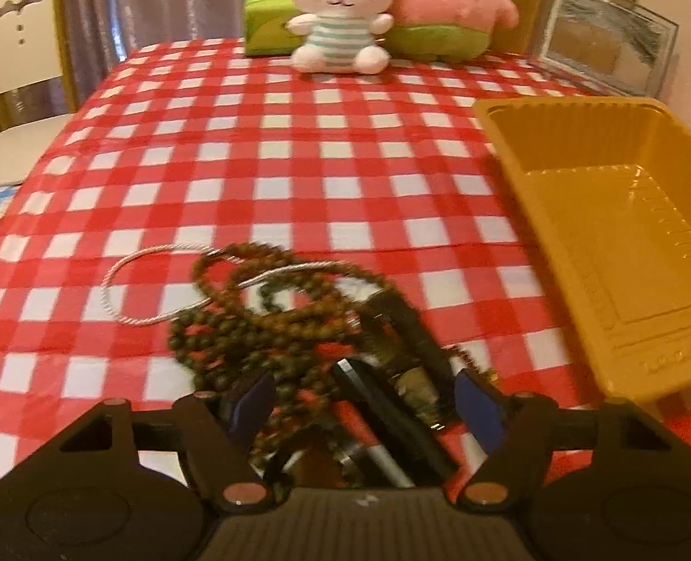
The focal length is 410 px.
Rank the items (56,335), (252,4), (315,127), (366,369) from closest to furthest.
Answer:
(366,369) → (56,335) → (315,127) → (252,4)

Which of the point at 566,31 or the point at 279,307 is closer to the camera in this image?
the point at 279,307

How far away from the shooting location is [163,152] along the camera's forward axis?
1.075ft

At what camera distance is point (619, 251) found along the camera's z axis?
0.262 meters

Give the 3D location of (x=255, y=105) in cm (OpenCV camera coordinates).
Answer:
(-9.3, -17.7, 38.8)

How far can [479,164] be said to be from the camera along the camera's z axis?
0.339 metres

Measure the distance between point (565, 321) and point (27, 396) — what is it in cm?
32.7

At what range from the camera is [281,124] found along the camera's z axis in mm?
365

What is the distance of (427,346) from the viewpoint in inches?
7.16

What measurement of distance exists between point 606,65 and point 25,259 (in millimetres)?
727

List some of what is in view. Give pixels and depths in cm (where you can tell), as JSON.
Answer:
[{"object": "thin pale cord", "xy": [156, 279]}, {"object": "checked bench", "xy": [322, 146], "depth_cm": 34.5}]

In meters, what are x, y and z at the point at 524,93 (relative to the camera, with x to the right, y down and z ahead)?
(0.232, -0.246, 0.464)

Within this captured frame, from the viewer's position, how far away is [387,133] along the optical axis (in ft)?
1.197

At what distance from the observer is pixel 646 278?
0.794 feet

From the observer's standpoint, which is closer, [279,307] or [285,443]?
[285,443]

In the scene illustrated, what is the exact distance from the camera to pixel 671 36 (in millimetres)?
379

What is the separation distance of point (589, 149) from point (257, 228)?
296 mm
